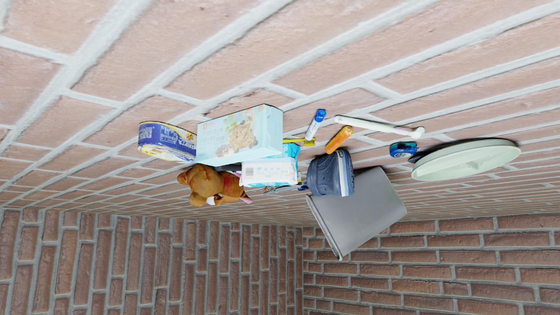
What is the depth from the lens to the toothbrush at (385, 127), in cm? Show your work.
Edges: (334, 120), (424, 133)
Physical size across the view ≈ 16.4 cm
Size in the image = sqrt((424 - 334)^2 + (133 - 120)^2) = 91 px
Focal length ≈ 400 px
Depth = focal length * physical size / size in the image = 400 * 16.4 / 91 = 72.1 cm
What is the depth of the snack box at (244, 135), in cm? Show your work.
Edges: (196, 144), (283, 127)
Physical size across the view ≈ 15.4 cm
Size in the image = sqrt((283 - 196)^2 + (144 - 127)^2) = 89 px
Depth = focal length * physical size / size in the image = 400 * 15.4 / 89 = 69.2 cm
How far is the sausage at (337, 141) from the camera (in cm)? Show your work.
Edges: (325, 152), (351, 126)
Physical size across the view ≈ 7.4 cm
Size in the image = sqrt((351 - 325)^2 + (152 - 126)^2) = 37 px
Depth = focal length * physical size / size in the image = 400 * 7.4 / 37 = 80.0 cm
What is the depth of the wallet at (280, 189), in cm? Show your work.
Edges: (263, 191), (301, 186)
Physical size across the view ≈ 12.8 cm
Size in the image = sqrt((301 - 263)^2 + (191 - 186)^2) = 38 px
Depth = focal length * physical size / size in the image = 400 * 12.8 / 38 = 134.7 cm
